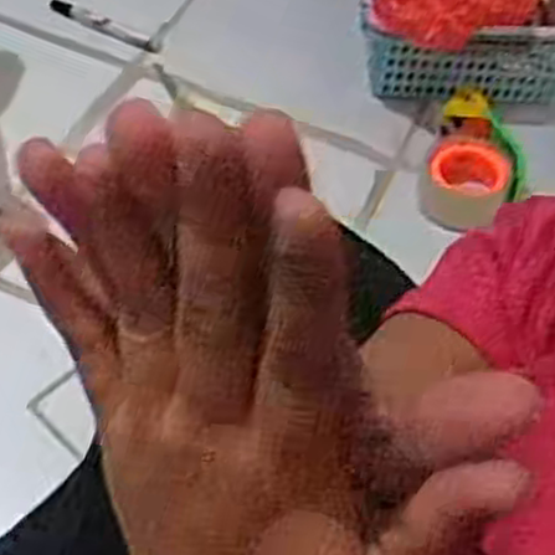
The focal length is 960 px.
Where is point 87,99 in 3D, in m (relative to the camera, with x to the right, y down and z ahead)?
(-0.225, -0.210, 1.118)

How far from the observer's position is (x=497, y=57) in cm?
99.5

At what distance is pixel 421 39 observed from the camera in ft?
3.113

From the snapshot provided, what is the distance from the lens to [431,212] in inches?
37.07

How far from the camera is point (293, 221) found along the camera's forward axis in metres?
0.185

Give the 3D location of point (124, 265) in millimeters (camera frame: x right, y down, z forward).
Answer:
(-35, -3, 222)

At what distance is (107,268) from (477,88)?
0.843m

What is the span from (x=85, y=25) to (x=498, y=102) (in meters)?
0.470

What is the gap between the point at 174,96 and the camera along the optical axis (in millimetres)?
1034

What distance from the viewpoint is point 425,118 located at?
3.373 feet

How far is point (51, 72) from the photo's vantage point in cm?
109.0

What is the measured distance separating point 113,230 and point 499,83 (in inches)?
33.75

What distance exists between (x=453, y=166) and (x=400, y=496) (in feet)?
2.470

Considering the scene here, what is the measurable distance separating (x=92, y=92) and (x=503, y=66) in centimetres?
46.6

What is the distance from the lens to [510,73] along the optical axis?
100.7cm

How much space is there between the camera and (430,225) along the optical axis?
3.079 feet

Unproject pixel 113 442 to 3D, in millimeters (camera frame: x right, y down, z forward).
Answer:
(-42, 42, 249)

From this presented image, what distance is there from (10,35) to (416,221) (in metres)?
0.511
